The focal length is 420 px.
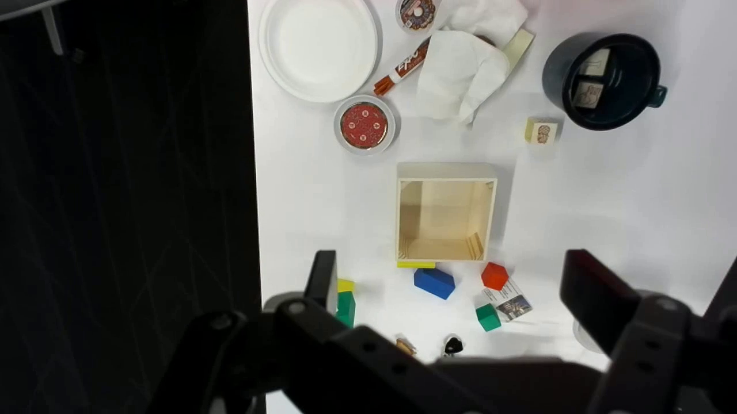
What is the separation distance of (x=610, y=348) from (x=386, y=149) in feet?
1.62

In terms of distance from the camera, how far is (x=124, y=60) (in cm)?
126.0

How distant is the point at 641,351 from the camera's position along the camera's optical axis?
89 mm

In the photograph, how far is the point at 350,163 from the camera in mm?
615

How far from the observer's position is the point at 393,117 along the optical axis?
0.58 m

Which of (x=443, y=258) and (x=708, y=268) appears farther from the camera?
(x=708, y=268)

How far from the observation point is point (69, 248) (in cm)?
155.6

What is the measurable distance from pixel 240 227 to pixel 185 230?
0.20 metres

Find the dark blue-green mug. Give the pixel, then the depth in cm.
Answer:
(555,73), 49.5 cm

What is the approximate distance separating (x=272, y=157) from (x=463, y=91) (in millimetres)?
282

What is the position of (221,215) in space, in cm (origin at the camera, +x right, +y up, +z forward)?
(-52.3, -2.2, 147.6)

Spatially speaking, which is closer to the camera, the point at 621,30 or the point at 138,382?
the point at 621,30

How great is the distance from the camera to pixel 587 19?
0.52m

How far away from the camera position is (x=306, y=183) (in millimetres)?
630

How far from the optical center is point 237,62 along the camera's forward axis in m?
1.26

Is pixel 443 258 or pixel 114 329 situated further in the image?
pixel 114 329

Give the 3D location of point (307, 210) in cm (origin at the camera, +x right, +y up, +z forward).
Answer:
(-9.8, -0.2, 65.2)

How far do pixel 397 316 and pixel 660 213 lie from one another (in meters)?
0.44
